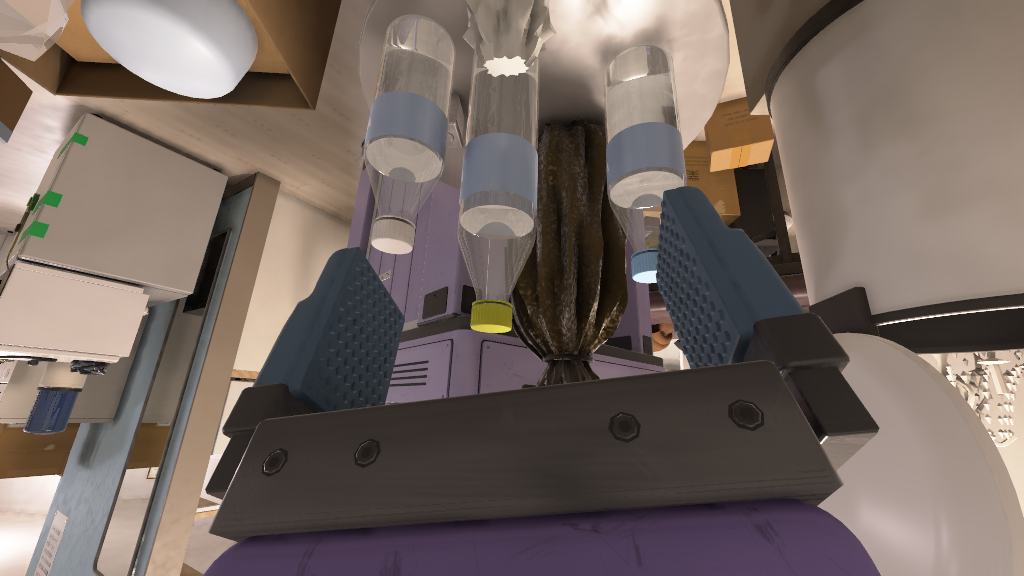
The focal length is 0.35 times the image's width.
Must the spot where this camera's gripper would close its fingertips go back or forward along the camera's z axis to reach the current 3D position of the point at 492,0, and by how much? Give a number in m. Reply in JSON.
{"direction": "forward", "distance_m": 0.142}

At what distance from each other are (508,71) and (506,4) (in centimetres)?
4.5

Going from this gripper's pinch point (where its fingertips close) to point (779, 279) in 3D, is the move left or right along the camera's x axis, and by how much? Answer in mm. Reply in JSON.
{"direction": "right", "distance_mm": 55}

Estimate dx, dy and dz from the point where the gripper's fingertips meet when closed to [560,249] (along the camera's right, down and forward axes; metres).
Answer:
(0.051, -0.033, 0.283)

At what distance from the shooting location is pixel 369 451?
6.6 centimetres

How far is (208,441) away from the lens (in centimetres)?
137.6

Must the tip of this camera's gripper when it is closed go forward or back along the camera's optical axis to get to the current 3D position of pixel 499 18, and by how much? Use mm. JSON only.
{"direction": "forward", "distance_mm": 144}

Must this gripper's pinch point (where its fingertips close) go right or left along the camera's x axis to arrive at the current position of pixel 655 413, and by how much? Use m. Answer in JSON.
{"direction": "right", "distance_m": 0.022}

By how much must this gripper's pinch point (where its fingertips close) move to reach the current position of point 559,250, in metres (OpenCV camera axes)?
(0.050, -0.032, 0.282)

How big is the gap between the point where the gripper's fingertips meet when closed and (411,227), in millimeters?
195

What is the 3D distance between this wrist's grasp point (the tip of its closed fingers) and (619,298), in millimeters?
292

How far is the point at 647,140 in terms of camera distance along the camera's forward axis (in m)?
0.320

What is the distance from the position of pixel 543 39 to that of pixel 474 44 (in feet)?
0.169

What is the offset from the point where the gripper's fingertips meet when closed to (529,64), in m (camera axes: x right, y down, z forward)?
(0.012, -0.156, 0.150)

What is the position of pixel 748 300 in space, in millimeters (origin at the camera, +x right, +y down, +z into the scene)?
(48, 3, 78)

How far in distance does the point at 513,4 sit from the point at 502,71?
0.044 metres

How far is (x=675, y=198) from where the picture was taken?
0.351ft

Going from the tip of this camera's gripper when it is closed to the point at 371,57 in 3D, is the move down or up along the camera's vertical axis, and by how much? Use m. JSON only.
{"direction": "up", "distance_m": 0.222}

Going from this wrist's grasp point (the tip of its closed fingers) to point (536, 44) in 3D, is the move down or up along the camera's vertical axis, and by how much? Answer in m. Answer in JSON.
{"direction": "up", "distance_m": 0.169}

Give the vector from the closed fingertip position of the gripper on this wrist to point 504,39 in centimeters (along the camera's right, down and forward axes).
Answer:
(-0.6, -17.0, 14.4)
